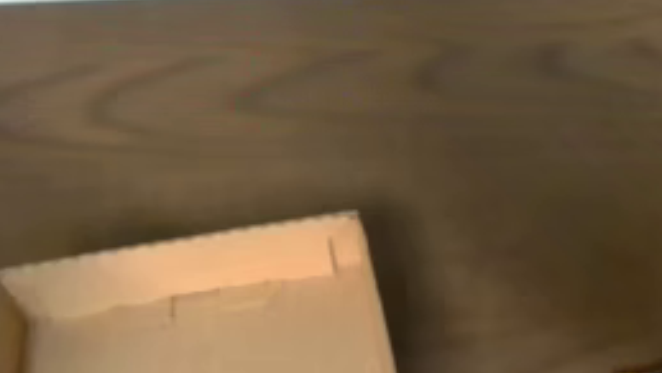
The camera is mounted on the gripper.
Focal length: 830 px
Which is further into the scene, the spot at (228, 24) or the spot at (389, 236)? the spot at (228, 24)
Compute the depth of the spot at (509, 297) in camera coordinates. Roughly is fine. 53 cm
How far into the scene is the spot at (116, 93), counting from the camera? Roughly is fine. 64 cm
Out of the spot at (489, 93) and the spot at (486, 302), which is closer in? the spot at (486, 302)
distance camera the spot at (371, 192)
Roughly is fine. 58 cm
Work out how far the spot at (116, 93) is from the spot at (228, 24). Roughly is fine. 10 cm
